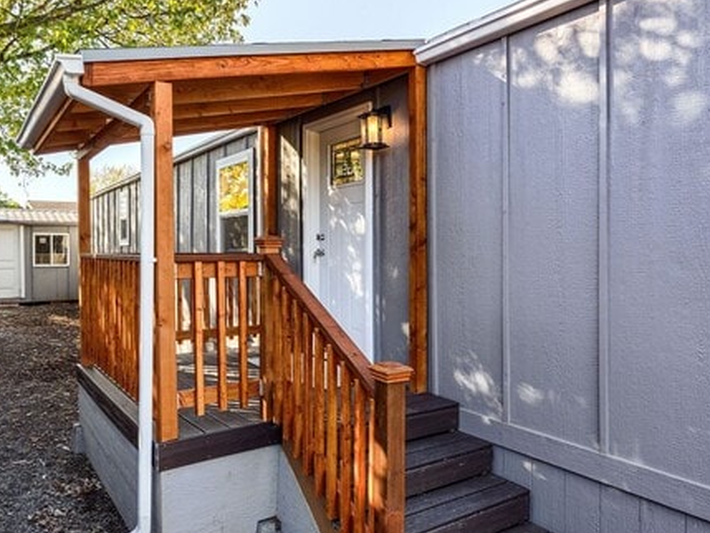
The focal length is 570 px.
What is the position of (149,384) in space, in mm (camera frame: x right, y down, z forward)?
(-1016, 583, 2785)

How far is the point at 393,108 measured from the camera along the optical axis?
384 centimetres

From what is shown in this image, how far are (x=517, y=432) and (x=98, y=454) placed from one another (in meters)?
2.82

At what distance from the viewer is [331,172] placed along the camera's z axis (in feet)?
14.9

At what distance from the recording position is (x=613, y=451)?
278cm

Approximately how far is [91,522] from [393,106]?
320 centimetres

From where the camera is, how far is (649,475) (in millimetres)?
2633

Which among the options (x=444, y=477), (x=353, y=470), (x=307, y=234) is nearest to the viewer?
(x=353, y=470)

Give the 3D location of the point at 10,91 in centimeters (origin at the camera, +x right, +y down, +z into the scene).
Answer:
(-545, -276, 874)

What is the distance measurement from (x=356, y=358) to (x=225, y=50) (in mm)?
1744

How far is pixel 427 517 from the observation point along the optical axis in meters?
2.81

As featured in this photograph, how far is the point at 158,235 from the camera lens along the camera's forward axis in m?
2.79

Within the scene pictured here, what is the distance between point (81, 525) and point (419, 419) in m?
2.08

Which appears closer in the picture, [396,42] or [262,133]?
[396,42]

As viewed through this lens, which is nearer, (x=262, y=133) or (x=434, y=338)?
(x=434, y=338)

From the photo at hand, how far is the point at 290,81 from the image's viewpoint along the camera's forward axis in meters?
3.54

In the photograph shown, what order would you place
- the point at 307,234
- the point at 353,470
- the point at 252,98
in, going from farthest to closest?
1. the point at 307,234
2. the point at 252,98
3. the point at 353,470

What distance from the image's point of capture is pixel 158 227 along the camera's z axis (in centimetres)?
279

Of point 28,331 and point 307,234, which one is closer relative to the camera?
point 307,234

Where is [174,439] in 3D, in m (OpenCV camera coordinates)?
(-0.89, 0.85, 2.80)

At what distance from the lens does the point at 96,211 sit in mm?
13982

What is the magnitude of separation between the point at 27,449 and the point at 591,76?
478 centimetres

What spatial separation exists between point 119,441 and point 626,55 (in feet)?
11.3
